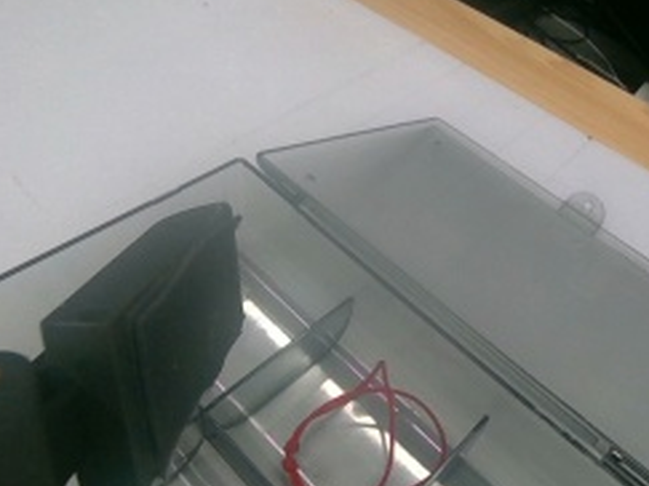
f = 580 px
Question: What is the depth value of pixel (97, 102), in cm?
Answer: 29.4 cm

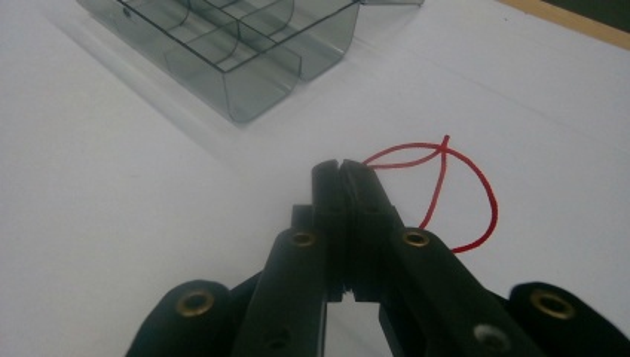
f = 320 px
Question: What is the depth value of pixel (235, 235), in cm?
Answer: 16.3 cm

